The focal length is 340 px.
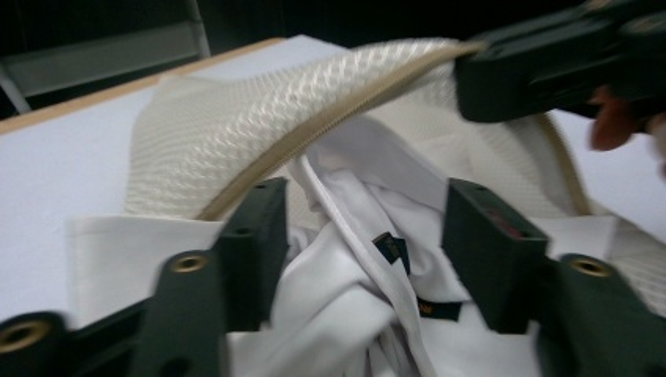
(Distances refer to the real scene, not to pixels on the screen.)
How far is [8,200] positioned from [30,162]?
0.050m

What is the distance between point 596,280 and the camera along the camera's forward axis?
0.061 meters

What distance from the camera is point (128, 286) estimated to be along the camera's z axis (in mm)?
107

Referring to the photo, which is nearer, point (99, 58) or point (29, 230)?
point (29, 230)

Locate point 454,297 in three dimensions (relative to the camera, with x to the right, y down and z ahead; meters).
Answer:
(0.063, 0.057, 0.177)

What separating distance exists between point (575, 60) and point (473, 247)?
61mm

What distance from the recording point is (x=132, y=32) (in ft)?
4.680

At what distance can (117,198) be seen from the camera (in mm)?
254

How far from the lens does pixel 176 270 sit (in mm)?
65

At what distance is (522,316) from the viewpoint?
0.072m

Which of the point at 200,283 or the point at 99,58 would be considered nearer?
the point at 200,283

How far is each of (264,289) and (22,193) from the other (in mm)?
289

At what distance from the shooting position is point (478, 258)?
0.081 meters

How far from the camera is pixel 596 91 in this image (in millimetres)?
98

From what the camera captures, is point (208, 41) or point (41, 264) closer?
point (41, 264)

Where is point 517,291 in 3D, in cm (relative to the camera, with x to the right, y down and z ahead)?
(3.8, 2.1, 7.0)

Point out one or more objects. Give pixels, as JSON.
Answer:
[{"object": "dark label", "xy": [390, 248]}]

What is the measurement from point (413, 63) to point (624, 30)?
0.056 m
